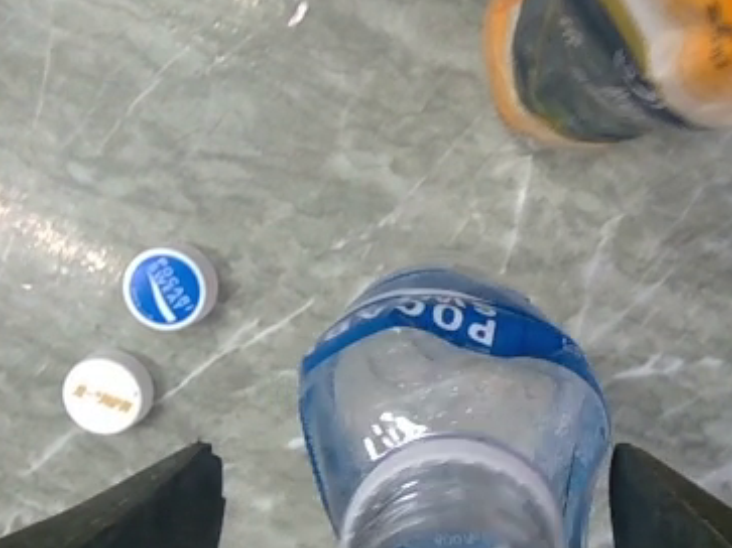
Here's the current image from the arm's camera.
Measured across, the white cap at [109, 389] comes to 3.2 cm.
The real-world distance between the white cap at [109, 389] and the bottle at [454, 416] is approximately 20.9 cm.
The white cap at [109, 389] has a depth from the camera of 28.9 cm.
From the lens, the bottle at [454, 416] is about 11.9 cm away.
